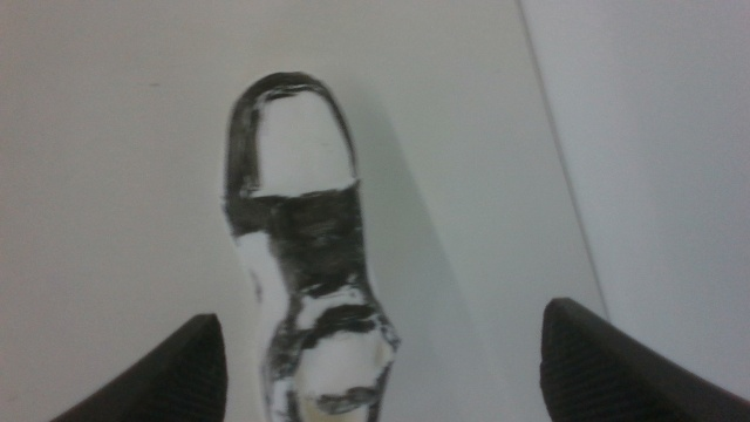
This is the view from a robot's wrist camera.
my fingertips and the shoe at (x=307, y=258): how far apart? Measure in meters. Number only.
0.078
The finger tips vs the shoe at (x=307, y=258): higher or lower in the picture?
lower
